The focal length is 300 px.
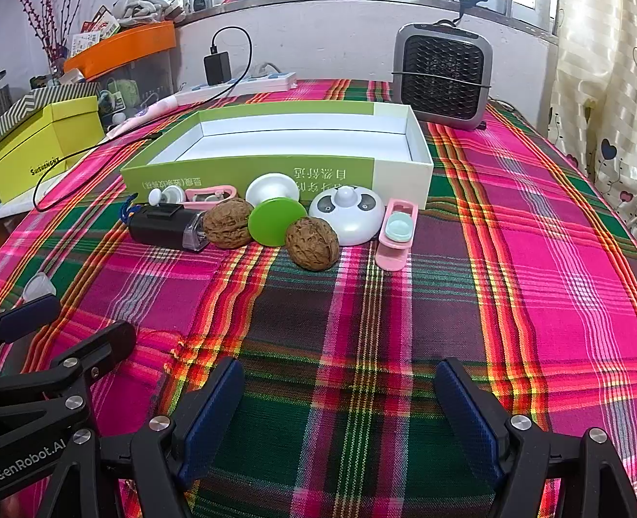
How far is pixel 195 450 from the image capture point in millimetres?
63

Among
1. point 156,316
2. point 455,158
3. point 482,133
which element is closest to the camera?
point 156,316

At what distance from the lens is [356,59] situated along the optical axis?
1.847 ft

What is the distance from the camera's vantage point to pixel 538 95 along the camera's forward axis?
49.6 centimetres

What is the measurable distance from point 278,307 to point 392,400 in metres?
0.07

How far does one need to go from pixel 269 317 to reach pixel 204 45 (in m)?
0.76

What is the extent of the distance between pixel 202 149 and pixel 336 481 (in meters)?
0.32

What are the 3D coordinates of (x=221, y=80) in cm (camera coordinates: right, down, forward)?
(-19.4, -35.4, 49.3)

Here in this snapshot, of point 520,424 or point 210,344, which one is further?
point 210,344

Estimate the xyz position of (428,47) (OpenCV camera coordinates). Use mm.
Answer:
(119, -246, 261)

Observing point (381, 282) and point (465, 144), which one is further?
point (465, 144)

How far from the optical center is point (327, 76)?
23.65 inches

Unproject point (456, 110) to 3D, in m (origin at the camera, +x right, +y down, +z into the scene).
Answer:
(0.159, -0.180, 0.296)

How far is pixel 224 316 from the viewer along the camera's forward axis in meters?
0.14

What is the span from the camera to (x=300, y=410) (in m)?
0.11

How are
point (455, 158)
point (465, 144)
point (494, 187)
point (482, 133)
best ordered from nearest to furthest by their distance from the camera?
point (494, 187)
point (455, 158)
point (465, 144)
point (482, 133)

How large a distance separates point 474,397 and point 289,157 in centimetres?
16.5

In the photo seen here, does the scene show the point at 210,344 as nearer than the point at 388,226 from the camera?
Yes

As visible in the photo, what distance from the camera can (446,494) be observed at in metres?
0.07

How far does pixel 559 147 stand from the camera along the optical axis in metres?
0.52

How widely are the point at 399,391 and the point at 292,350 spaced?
49 millimetres

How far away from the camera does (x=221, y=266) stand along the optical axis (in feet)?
0.54
